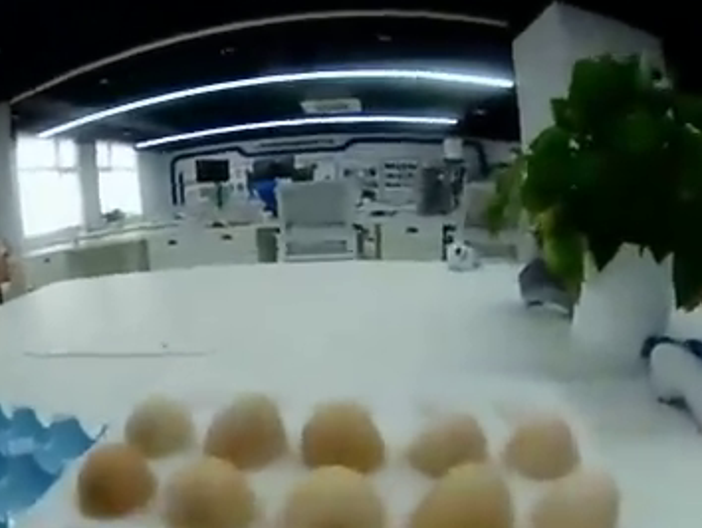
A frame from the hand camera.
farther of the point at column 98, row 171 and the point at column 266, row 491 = point at column 98, row 171
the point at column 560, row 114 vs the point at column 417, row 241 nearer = point at column 560, row 114
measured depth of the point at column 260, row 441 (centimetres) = 17.6
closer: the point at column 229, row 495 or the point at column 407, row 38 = point at column 229, row 495
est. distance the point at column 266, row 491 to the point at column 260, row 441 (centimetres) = 2.7
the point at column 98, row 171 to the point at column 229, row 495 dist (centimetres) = 626.1
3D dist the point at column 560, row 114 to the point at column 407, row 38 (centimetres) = 398.0
